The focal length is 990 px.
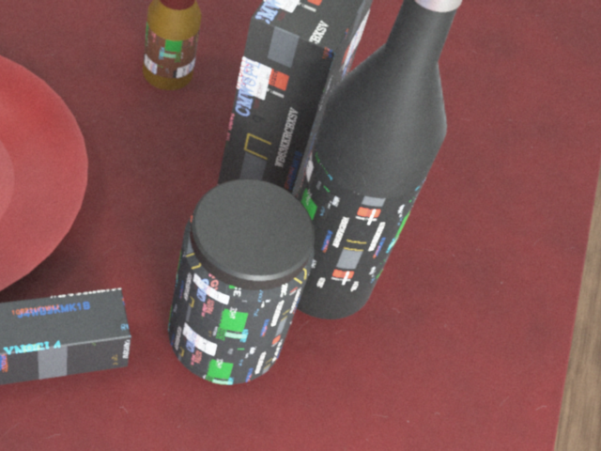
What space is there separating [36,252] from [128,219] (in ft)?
0.274

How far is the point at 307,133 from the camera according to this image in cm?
71.1

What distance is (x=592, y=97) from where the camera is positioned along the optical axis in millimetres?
940

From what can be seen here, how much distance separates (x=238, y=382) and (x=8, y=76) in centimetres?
31.8

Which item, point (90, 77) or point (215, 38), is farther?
point (215, 38)

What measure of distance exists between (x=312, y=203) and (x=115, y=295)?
0.147 metres

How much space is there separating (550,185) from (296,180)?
24.5 cm

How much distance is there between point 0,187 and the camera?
29.38 inches

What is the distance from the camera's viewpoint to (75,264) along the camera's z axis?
2.376ft

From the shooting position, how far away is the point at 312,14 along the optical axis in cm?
66.3

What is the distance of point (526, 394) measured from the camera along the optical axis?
2.411 ft

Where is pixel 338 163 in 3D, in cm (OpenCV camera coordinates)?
(2.3, -3.8, 61.0)

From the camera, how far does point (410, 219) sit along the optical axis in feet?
2.660

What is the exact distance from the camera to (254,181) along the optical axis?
24.63 inches

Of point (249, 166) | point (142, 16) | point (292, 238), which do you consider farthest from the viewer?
point (142, 16)

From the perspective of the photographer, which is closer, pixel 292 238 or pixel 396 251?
pixel 292 238

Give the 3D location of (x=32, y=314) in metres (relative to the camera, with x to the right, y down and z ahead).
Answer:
(-0.176, 0.058, 0.645)

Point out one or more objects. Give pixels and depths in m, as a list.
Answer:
- box [288,85]: 0.683 m
- jar [239,279]: 0.585 m
